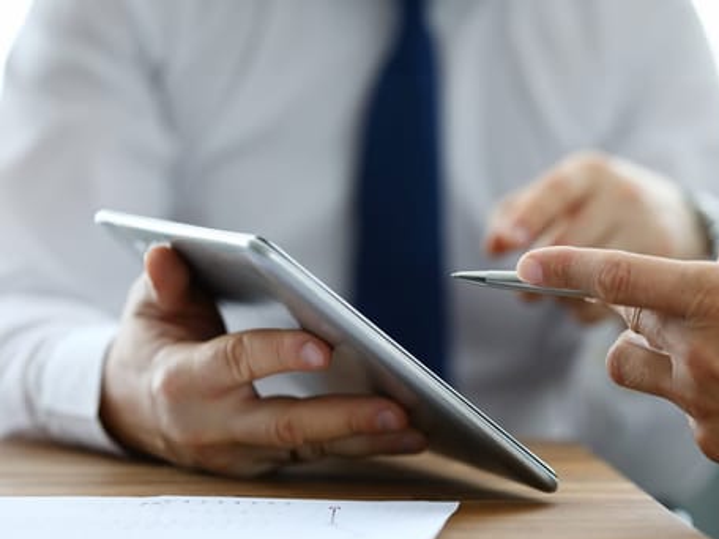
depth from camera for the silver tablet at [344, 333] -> 742 millimeters
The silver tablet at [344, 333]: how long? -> 235 millimeters
